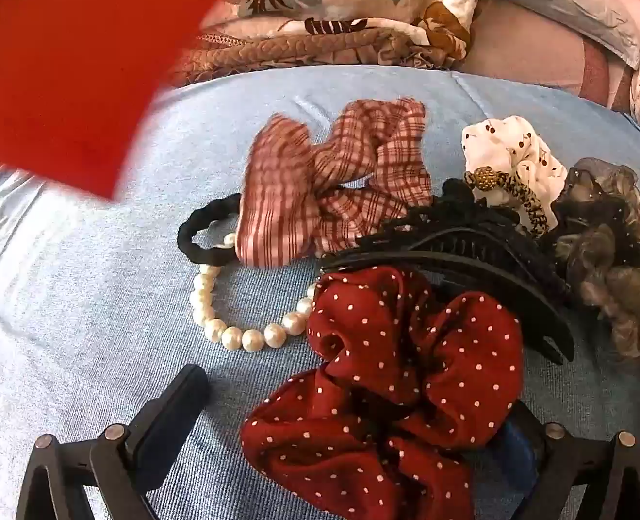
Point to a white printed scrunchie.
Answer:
(513, 154)

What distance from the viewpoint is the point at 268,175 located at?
0.371 feet

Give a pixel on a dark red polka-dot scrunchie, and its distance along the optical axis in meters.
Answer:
[386,407], 0.077 meters

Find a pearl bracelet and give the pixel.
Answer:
(241, 329)

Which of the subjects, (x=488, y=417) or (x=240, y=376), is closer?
(x=488, y=417)

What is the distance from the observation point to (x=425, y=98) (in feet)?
0.84

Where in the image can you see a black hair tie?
(202, 237)

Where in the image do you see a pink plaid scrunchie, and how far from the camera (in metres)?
(333, 188), 0.119 metres

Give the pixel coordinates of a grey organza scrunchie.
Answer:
(615,246)

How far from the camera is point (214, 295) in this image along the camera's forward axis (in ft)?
0.43

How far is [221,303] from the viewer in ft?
0.42

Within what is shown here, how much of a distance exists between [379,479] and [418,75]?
1.318ft

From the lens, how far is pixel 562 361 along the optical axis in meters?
0.09

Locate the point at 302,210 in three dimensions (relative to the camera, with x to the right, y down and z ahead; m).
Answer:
(-0.007, -0.019, 0.114)

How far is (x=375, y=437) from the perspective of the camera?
0.07 meters

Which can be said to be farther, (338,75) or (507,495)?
(338,75)

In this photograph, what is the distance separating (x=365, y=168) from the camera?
11.5 centimetres

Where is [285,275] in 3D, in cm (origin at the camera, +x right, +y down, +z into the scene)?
(-1.6, 0.7, 13.4)

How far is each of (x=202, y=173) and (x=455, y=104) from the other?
0.24m

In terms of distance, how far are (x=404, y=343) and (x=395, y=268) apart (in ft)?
0.09

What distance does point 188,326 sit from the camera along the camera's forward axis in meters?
0.12

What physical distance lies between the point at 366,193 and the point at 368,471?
0.320 ft

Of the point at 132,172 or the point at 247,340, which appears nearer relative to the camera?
the point at 247,340
